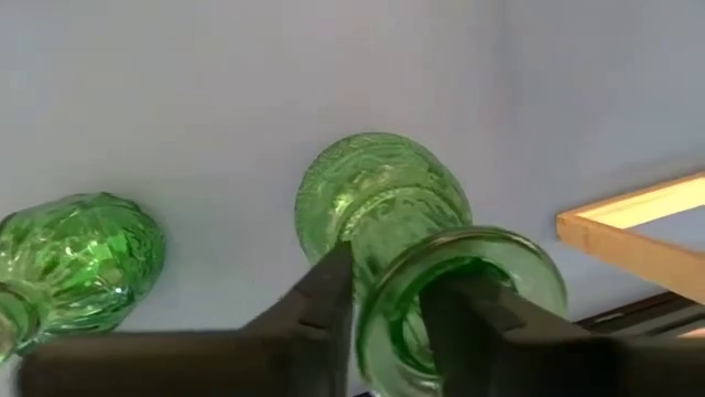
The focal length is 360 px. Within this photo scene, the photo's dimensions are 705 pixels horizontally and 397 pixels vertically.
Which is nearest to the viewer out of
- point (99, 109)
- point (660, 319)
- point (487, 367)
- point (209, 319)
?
point (487, 367)

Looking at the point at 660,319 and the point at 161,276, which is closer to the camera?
the point at 161,276

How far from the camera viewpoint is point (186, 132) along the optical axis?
0.606ft

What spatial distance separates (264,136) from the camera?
0.626 feet

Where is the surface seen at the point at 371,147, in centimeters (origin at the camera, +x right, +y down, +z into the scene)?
(1.0, -2.5, 18.1)

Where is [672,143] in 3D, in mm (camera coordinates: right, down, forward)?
(209, -34, 230)

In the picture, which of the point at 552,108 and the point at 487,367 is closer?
the point at 487,367

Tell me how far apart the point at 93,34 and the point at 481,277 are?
0.202 m

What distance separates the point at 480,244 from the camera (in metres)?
0.082

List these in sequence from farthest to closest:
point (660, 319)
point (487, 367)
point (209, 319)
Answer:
point (660, 319) → point (209, 319) → point (487, 367)

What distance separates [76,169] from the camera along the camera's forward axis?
18.0 centimetres

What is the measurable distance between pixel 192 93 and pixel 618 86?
0.813 ft

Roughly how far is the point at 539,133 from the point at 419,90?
0.080 metres

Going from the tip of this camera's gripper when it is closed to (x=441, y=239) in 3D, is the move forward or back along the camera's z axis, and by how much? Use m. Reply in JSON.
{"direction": "back", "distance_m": 0.027}

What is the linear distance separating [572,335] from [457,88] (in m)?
0.170

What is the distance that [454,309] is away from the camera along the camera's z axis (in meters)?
0.078

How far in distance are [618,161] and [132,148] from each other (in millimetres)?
286

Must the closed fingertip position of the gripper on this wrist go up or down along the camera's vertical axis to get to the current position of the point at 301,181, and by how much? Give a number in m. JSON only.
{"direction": "up", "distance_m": 0.027}

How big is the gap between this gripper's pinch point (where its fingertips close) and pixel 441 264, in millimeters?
27

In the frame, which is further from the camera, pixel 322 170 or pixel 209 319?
pixel 209 319

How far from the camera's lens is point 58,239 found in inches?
5.23

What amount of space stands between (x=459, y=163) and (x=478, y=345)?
0.155 meters

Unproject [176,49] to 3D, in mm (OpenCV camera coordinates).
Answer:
(-87, -73, 177)

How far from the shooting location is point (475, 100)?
8.06 inches

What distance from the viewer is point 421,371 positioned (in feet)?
0.294

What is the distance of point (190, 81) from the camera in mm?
180

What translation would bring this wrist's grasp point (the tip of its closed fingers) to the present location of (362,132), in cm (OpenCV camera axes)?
(-0.4, -5.4, 8.9)
